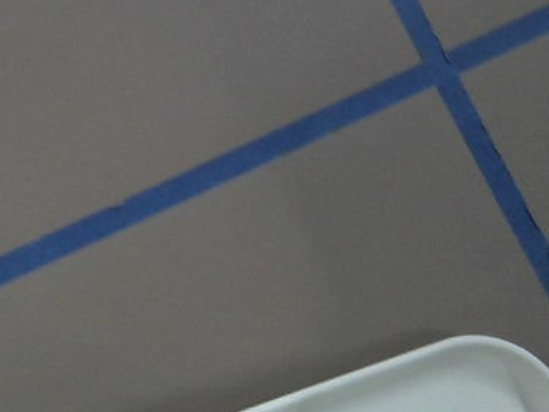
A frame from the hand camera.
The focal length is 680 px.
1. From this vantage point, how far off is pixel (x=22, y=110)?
I'd say 24.7 cm.
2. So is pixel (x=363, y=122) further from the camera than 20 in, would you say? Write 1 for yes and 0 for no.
0
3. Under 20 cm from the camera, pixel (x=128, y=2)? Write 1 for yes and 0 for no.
0
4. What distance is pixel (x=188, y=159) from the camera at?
About 25.2 cm.
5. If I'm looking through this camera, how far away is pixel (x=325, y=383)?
Looks like 23.2 cm.
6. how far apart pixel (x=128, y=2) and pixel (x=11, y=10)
4.4 cm or so.
